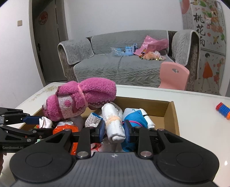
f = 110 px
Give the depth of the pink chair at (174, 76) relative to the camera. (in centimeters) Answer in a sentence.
In camera coordinates, the pink chair at (174, 76) has a depth of 66.3 centimeters.
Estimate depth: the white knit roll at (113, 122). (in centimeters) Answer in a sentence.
The white knit roll at (113, 122) lies at roughly 14.7 centimeters from the camera.
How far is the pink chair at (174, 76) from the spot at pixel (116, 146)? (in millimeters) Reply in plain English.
Straight-line distance, the pink chair at (174, 76) to the spot at pixel (116, 146): 704 millimeters.
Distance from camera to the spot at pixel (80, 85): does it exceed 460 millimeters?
no
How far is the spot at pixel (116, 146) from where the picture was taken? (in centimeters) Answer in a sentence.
In this image, the depth of the spot at pixel (116, 146) is roughly 14.5 centimeters.
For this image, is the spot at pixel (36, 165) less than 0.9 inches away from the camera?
no
